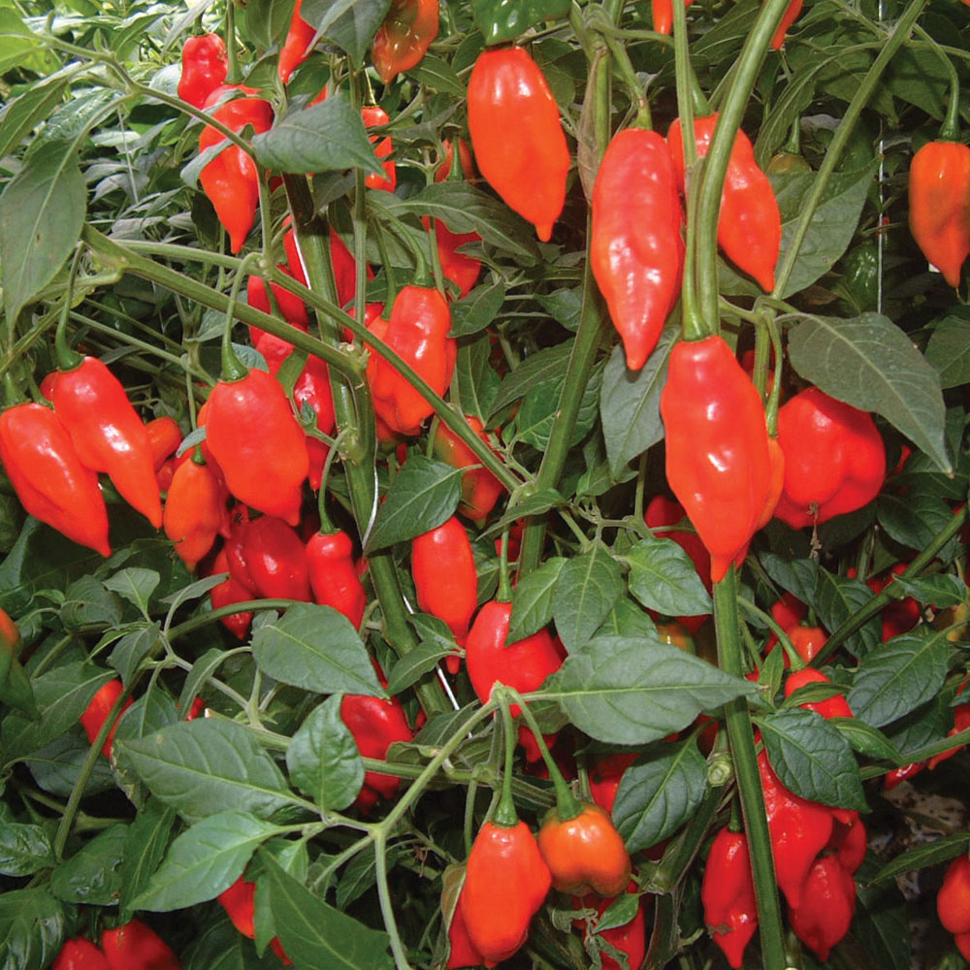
Measured in 3D, the distance from the wrinkled pepper seen at (636, 239) to the green leaf seen at (638, 689) is 14.5 centimetres.
Relative to the camera, the wrinkled pepper seen at (636, 239) sits at a depth of 47.1 centimetres.
Out of point (294, 642) and the curved pepper seen at (715, 447), the one further from the camera is point (294, 642).
Looking at point (36, 721) and the green leaf seen at (638, 689), the camera sits closer to the green leaf seen at (638, 689).
The camera depth at point (310, 767) is 50.4 centimetres.
The camera is separated from point (414, 504) by 61.1 centimetres.
Measured point to point, point (414, 504) and the curved pepper seen at (715, 447) are 17.5 centimetres apart.
